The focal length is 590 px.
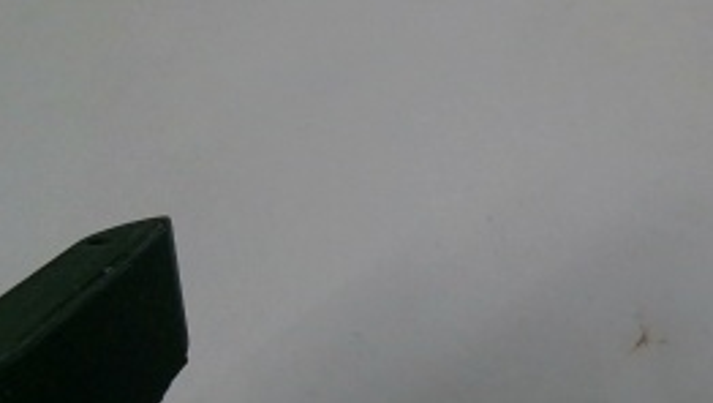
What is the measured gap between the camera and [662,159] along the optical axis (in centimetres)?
16.7

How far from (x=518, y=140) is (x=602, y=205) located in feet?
0.121

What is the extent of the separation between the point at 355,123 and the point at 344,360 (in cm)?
9.0

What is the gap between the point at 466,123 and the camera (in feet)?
0.656

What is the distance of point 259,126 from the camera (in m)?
0.233

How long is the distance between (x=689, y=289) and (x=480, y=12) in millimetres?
136

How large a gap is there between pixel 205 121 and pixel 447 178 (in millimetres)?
107

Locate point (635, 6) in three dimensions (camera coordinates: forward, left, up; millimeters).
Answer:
(206, -101, 70)

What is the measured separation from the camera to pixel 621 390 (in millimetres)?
134

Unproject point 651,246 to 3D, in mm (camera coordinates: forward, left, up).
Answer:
(153, -81, -12)

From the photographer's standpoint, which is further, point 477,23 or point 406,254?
point 477,23

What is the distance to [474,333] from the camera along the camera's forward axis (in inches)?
6.11

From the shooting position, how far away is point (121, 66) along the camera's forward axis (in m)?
0.287

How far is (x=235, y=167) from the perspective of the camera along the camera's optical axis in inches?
8.81

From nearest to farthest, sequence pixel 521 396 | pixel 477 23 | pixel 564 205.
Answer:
pixel 521 396, pixel 564 205, pixel 477 23

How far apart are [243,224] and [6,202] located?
113mm

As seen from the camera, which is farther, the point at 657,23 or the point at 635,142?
the point at 657,23

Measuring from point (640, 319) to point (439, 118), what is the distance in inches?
3.81

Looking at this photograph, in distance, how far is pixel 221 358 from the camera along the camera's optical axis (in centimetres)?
17.7

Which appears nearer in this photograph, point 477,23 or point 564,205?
point 564,205

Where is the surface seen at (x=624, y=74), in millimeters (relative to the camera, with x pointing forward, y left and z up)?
(190, -89, 42)

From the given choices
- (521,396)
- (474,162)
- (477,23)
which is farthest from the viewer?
(477,23)

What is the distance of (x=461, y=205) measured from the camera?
0.595 feet
